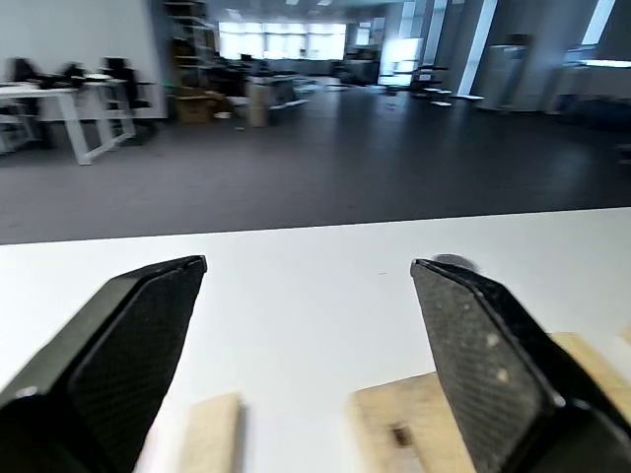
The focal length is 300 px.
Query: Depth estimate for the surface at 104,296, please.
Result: about 63 millimeters
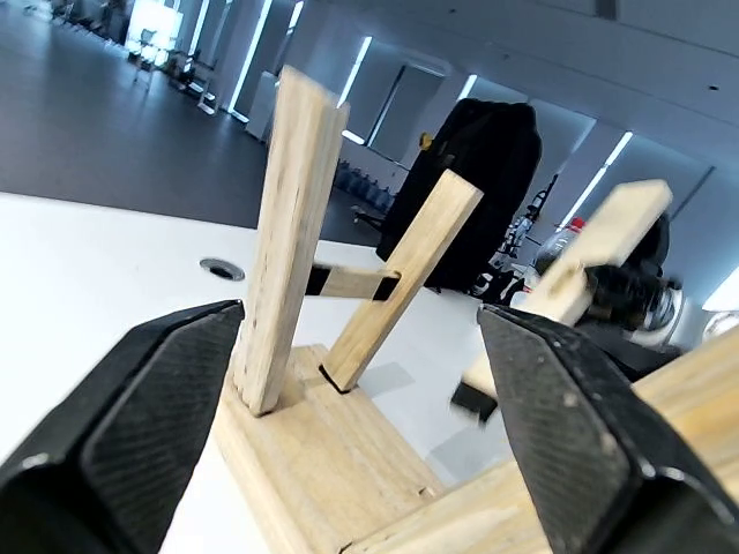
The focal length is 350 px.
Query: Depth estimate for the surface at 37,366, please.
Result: about 236 millimeters
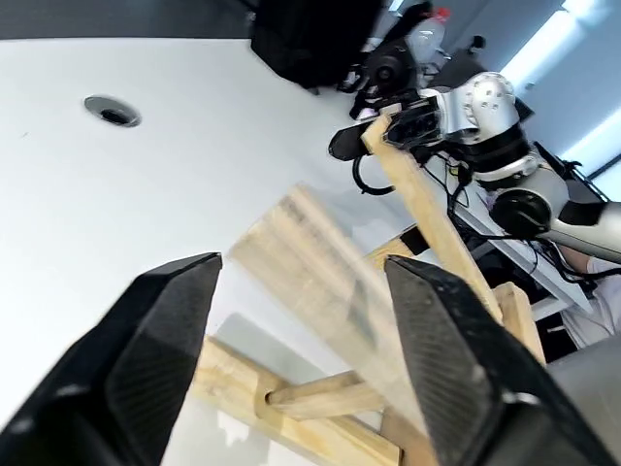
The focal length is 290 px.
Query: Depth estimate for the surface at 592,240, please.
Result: about 329 millimeters
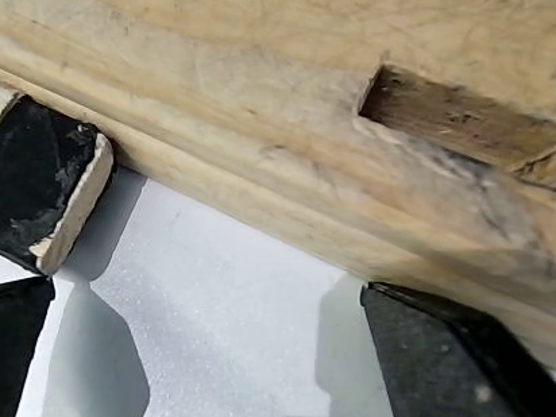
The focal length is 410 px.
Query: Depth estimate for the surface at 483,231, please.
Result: about 73 millimeters
